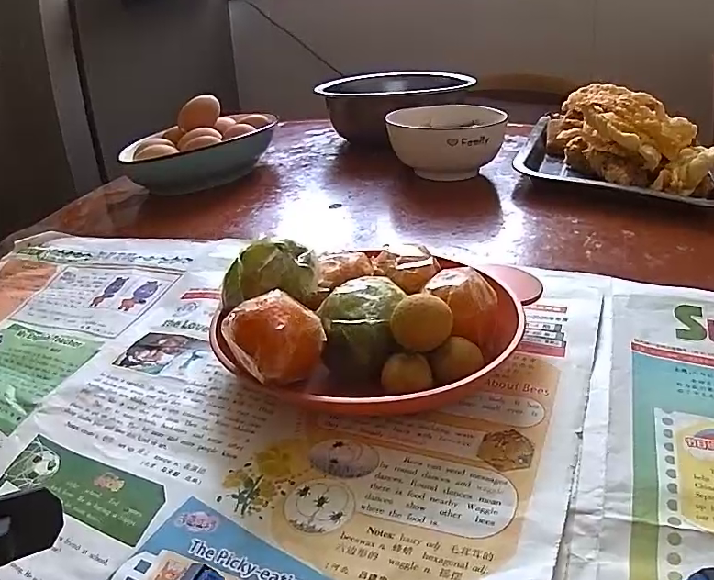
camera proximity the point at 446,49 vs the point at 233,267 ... The point at 233,267.
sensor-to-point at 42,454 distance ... 25.4 centimeters.
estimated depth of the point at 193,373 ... 29.4 centimeters.
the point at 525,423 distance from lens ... 23.4 centimeters.
